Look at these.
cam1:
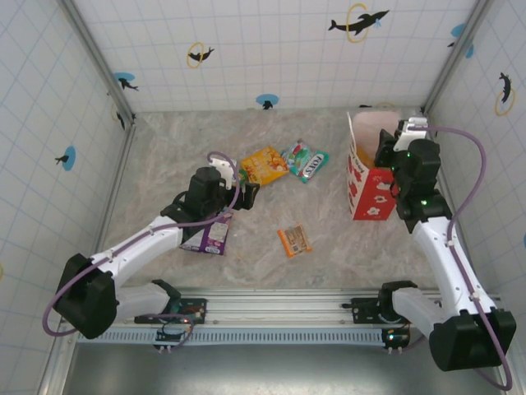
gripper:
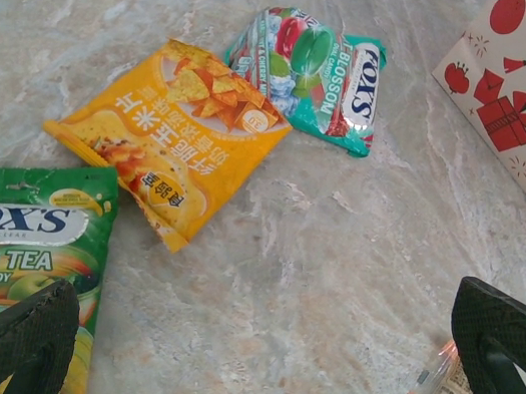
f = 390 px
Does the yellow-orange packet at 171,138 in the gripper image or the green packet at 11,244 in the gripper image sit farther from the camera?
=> The yellow-orange packet
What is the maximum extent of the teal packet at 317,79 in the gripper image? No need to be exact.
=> 14 cm
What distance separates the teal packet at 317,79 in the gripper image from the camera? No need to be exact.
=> 34 cm
